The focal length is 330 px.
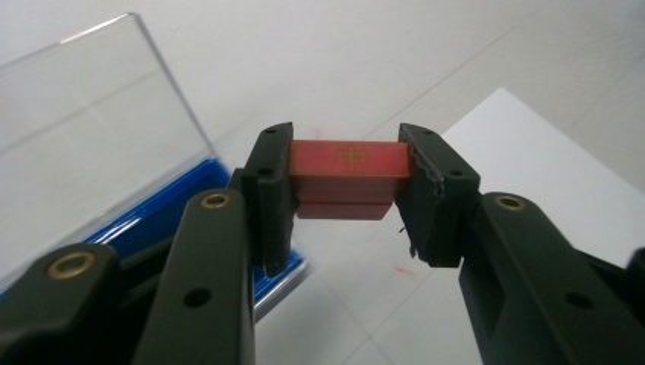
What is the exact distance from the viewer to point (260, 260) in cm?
8.8

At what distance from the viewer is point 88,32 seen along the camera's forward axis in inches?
9.92

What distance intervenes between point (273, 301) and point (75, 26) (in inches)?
10.35

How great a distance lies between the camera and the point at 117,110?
0.739 feet

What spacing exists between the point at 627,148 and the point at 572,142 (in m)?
0.04

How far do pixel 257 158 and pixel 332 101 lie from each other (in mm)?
165

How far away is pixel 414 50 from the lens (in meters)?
0.27

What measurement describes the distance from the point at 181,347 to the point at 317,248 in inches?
5.92

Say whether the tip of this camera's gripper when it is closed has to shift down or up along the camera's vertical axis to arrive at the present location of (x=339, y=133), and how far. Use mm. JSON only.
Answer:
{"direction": "up", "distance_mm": 30}

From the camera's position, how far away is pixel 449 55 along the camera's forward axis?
27.1cm

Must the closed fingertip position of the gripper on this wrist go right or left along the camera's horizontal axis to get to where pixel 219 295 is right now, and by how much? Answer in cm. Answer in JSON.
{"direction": "left", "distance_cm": 2.1}

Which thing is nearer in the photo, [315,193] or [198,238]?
[198,238]

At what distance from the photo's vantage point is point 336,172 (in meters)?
0.10

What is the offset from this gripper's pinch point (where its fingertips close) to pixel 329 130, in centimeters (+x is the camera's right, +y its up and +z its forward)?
(0.0, 3.2, 12.3)

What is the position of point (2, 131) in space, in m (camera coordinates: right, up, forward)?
(-0.206, 0.033, 0.211)

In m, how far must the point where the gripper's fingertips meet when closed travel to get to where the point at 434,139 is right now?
0.03

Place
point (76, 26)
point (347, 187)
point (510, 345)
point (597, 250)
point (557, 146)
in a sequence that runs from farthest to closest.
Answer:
point (76, 26) > point (557, 146) > point (597, 250) > point (347, 187) > point (510, 345)

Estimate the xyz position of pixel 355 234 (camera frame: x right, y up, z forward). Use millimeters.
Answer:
(20, -31, 199)

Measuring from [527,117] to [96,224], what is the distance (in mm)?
300

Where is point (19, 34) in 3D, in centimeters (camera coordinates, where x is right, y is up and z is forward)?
(-22.9, 11.2, 24.8)

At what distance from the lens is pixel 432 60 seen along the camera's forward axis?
267 millimetres

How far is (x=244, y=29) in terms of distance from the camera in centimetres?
26.7

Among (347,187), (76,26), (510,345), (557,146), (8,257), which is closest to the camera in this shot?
(510,345)

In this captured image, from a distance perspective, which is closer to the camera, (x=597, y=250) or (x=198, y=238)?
(x=198, y=238)

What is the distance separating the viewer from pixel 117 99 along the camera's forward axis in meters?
0.23

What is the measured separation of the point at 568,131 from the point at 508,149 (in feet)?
0.18

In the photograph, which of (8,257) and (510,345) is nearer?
(510,345)
